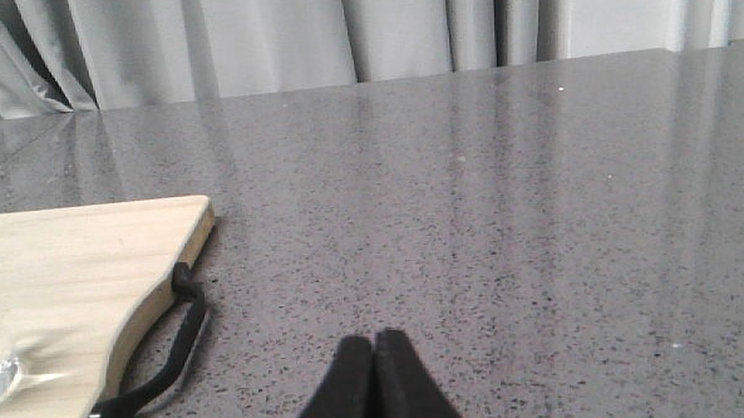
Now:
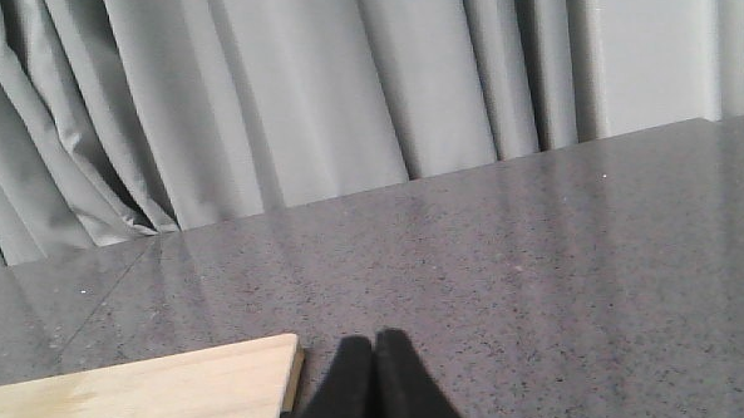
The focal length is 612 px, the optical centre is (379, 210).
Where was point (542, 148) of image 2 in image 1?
[499, 64]
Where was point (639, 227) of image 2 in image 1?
[591, 132]
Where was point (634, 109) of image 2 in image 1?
[597, 33]
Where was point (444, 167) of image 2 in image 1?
[395, 73]
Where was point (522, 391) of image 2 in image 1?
[451, 261]
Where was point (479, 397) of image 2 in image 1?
[404, 265]
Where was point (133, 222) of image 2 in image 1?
[45, 95]
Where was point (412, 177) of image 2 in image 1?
[360, 80]
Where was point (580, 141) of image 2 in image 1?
[538, 59]
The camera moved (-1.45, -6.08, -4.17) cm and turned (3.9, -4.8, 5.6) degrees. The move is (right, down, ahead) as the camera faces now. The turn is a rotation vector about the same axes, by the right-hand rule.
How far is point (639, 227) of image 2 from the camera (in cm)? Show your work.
Match in image 1: (591, 132)
Lens distortion: small
Corrected for the turn = (591, 132) rotated by (-3.9, 4.8, -5.6) degrees = (641, 149)
Parallax in y = 149 - 227 = -78 px
Pixels from centre = 149 - 210 = -61 px
Depth = (focal length · move down - pixels from centre · move ahead) / parallax = (612 · (-6.08) - (-61) · (-4.17)) / (-78) = (-3720.96 - 254.37) / (-78) = -3975.33 / (-78) = 51.0 cm
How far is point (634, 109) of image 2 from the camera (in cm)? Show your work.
Match in image 1: (597, 33)
Lens distortion: small
Corrected for the turn = (597, 33) rotated by (-3.9, 4.8, -5.6) degrees = (635, 49)
Parallax in y = 49 - 109 = -60 px
Pixels from centre = 49 - 210 = -161 px
Depth = (focal length · move down - pixels from centre · move ahead) / parallax = (612 · (-6.08) - (-161) · (-4.17)) / (-60) = (-3720.96 - 671.37) / (-60) = -4392.33 / (-60) = 73.2 cm
